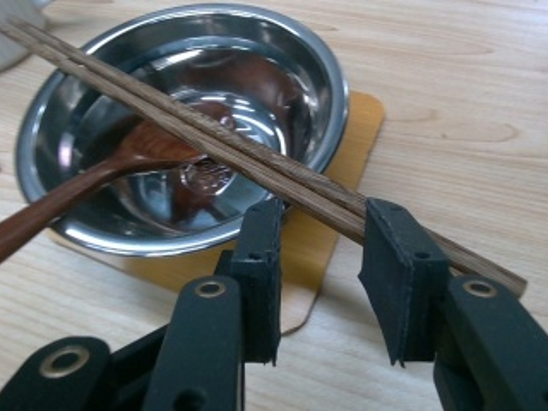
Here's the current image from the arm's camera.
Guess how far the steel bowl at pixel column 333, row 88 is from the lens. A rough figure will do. 0.15 meters
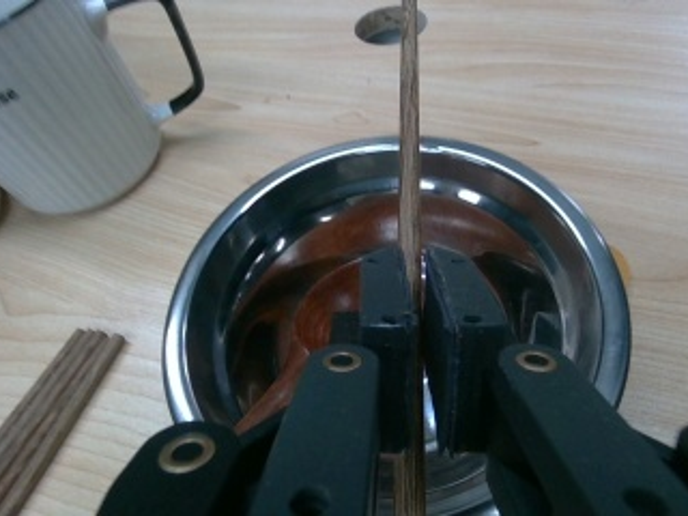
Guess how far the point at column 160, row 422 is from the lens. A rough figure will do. 0.18 meters
